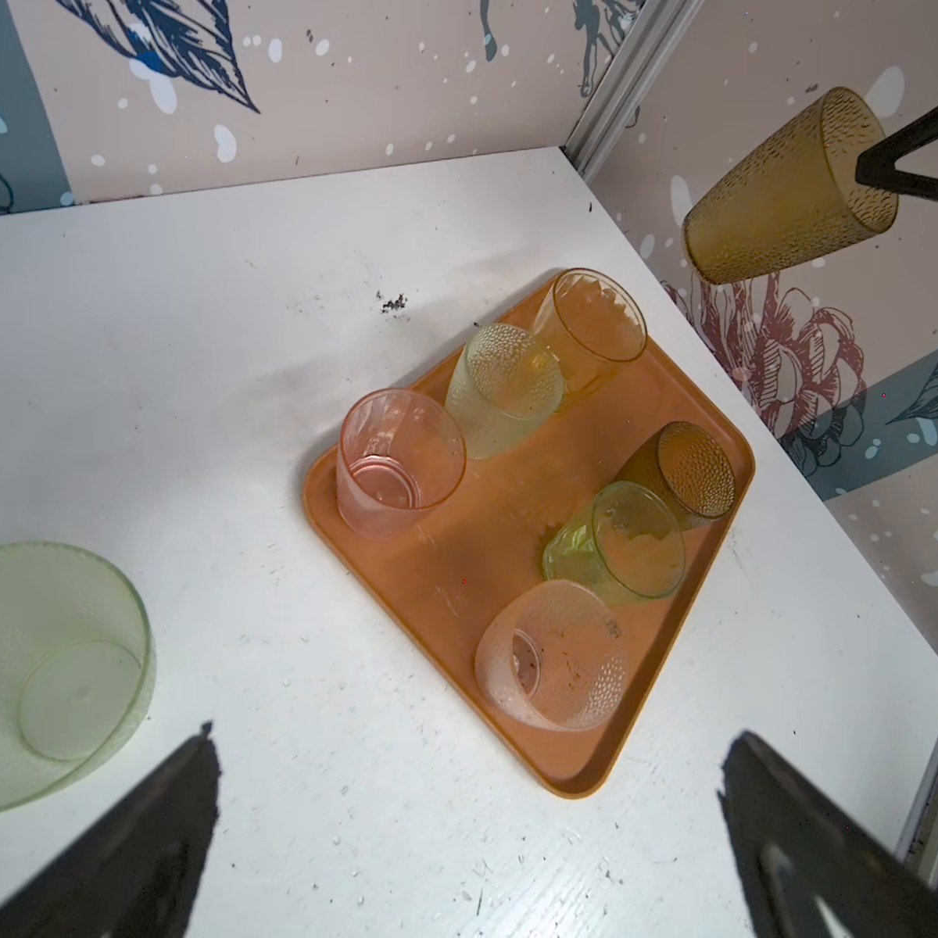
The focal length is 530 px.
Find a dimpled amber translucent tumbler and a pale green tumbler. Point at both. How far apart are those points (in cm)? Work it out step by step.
Dimpled amber translucent tumbler: at (788, 206), depth ≈ 29.0 cm
Pale green tumbler: at (16, 698), depth ≈ 25.2 cm
Difference across the image ≈ 45.8 cm
Depth difference = 29.0 - 25.2 = 3.8 cm
Distance = √(difference across the image² + depth difference²) = √(45.8² + 3.8²) = 46.0 cm
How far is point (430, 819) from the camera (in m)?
0.301
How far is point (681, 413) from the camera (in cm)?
52.7
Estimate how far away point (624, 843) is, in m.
0.338
